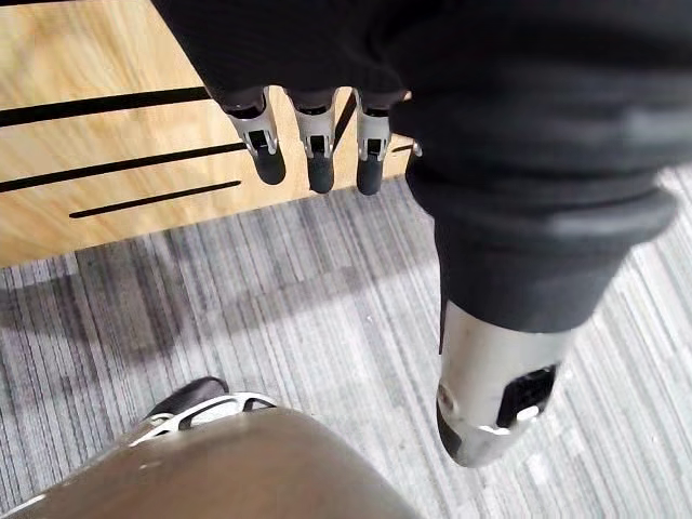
For the spot at pixel 515,310 and the spot at pixel 5,430, whose distance to the camera is larger?
(A) the spot at pixel 5,430
(B) the spot at pixel 515,310
A
Can you tell how far the spot at pixel 218,151 is from the camera?
(A) 0.429m
(B) 0.682m
A
Who's closer to the camera, the spot at pixel 131,76 or the spot at pixel 238,309?
(A) the spot at pixel 131,76
(B) the spot at pixel 238,309
A
What's the camera depth reading for the spot at pixel 251,47?
(A) 0.151m
(B) 0.074m
B
